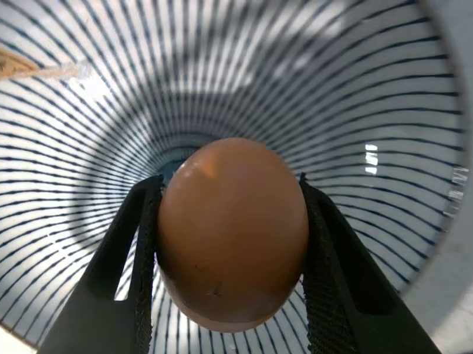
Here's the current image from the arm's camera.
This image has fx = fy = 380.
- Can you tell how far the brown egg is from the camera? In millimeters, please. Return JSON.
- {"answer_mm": 97}
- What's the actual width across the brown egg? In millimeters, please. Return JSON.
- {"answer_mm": 42}
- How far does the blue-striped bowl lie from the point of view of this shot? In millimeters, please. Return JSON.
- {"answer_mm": 131}
